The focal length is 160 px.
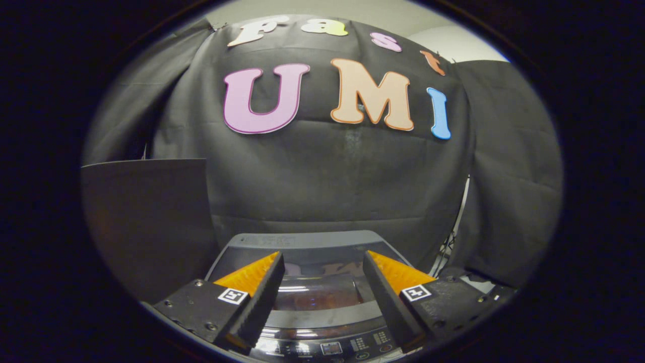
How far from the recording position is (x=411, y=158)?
0.553 meters

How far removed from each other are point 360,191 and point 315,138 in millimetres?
247

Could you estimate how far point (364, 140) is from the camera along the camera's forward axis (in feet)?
1.667

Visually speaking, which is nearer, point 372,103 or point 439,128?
point 372,103

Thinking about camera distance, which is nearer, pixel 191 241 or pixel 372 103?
pixel 191 241

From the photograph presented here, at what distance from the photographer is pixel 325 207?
53.4cm

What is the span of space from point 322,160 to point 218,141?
0.354m

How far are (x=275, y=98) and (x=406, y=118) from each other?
1.532ft

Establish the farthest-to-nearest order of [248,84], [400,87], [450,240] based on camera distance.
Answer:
[450,240]
[400,87]
[248,84]

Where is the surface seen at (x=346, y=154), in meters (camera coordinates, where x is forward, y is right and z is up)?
(0.509, 0.065, 0.122)

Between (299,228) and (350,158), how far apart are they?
0.315 m

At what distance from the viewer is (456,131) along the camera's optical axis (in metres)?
0.575

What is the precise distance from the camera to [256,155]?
1.531ft

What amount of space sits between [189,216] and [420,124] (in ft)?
2.486

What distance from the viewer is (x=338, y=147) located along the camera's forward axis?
1.641 ft

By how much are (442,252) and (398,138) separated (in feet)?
3.297

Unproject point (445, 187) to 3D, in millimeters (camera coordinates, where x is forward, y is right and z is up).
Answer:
(614, 548, 6)

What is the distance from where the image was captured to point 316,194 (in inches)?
20.45

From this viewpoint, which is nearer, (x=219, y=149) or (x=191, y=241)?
(x=191, y=241)

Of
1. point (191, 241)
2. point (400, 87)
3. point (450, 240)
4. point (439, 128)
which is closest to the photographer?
point (191, 241)

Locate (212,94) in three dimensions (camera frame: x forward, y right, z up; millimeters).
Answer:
(385, -403, 383)

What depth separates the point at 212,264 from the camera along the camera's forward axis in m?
0.222

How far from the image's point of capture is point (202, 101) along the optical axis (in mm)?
381
